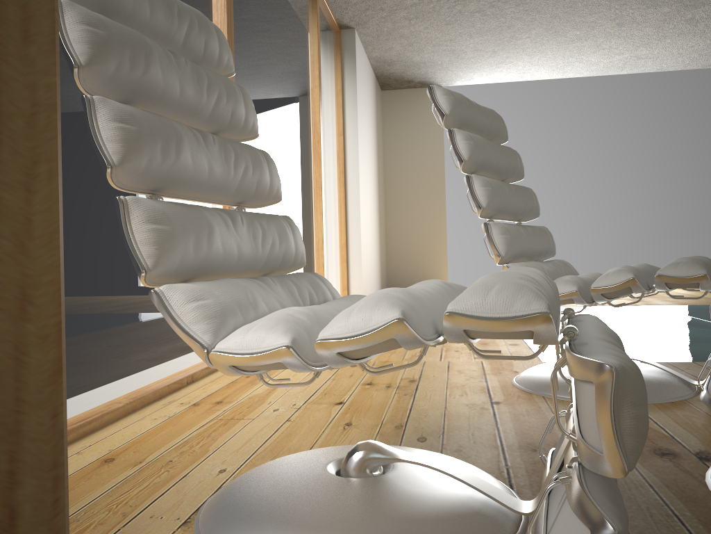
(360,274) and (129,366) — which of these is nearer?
(129,366)

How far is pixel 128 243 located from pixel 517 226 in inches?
55.0

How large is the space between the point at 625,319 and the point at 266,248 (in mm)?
3165

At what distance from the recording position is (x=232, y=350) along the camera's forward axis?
2.67ft

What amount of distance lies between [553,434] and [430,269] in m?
6.03

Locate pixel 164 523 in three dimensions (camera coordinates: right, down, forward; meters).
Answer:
(-0.31, 0.44, 1.00)

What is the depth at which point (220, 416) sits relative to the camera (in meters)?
1.67

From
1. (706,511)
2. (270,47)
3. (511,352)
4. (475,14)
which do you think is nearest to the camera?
(706,511)

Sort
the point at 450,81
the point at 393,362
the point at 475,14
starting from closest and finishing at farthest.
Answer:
1. the point at 393,362
2. the point at 475,14
3. the point at 450,81

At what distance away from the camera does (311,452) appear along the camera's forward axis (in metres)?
1.16

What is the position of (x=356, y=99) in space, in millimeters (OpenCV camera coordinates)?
(9, -1317, 5456)

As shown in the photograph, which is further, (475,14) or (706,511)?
(475,14)

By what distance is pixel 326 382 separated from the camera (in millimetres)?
2095

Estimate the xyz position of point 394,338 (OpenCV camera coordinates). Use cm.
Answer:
(5, 11, 76)

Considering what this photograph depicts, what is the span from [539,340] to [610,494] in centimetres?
22

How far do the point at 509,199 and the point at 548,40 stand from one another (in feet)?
14.9

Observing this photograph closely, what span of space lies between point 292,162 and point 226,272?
107 inches

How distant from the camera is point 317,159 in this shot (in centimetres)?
444

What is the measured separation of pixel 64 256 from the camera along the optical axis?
1.50m

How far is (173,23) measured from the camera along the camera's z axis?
3.92ft

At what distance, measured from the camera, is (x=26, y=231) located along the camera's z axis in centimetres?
36

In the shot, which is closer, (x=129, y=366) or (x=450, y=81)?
(x=129, y=366)

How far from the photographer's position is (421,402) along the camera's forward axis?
5.81 ft
